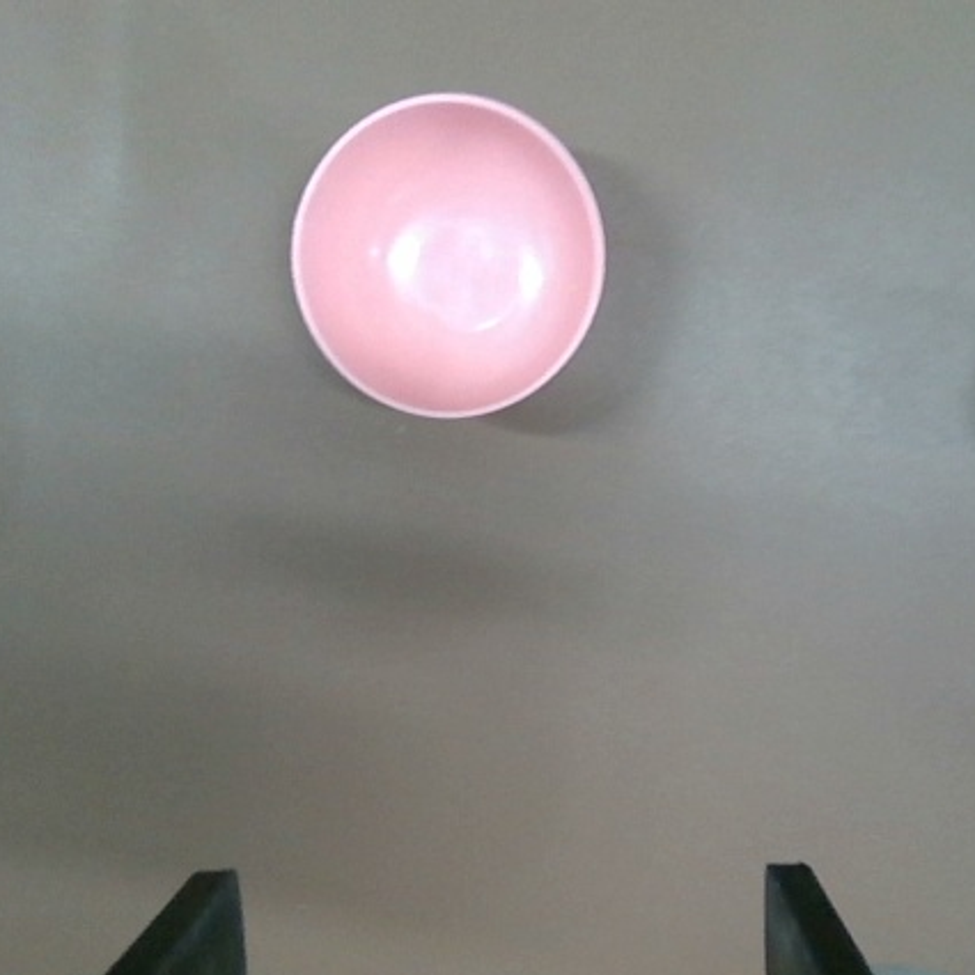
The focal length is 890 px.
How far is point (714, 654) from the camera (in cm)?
46.4
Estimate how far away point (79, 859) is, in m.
0.519
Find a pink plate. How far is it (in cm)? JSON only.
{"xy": [450, 239], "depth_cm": 42.7}
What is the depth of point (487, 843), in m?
0.494
